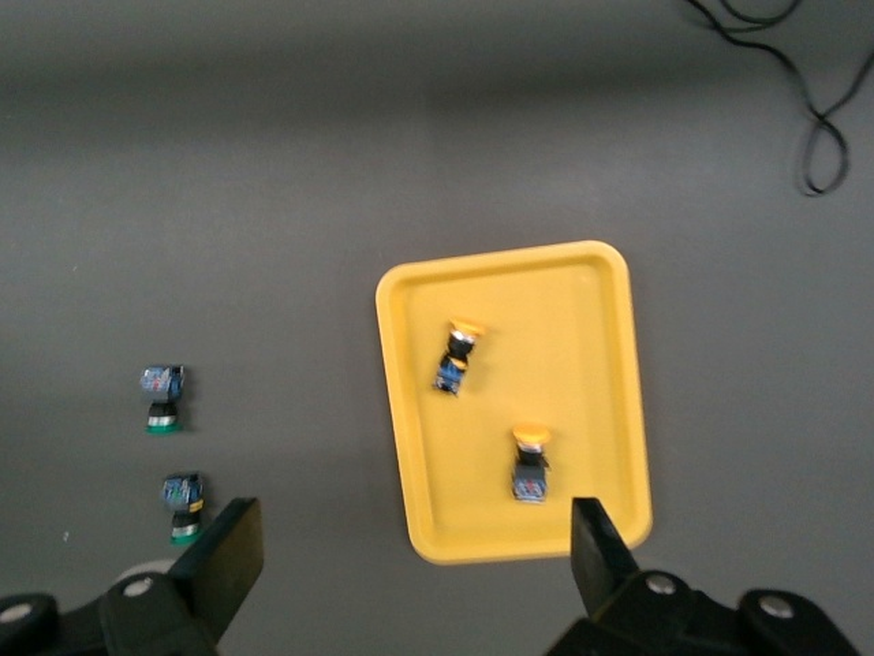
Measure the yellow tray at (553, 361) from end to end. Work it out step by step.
Real span ≈ 33.5 cm
Endpoints: (497, 253), (536, 557)
Span in pixels = √((536 − 497)² + (557 − 253)²) = 306 px
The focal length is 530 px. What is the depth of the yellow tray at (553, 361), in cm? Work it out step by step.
Distance from the camera = focal length × real span / span in pixels = 530 × 33.5 / 306 = 58.0 cm
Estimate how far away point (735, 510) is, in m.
0.584
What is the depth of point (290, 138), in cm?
58.9
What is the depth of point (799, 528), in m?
0.579
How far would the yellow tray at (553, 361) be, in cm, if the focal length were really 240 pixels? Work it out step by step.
Distance from the camera = focal length × real span / span in pixels = 240 × 33.5 / 306 = 26.3 cm
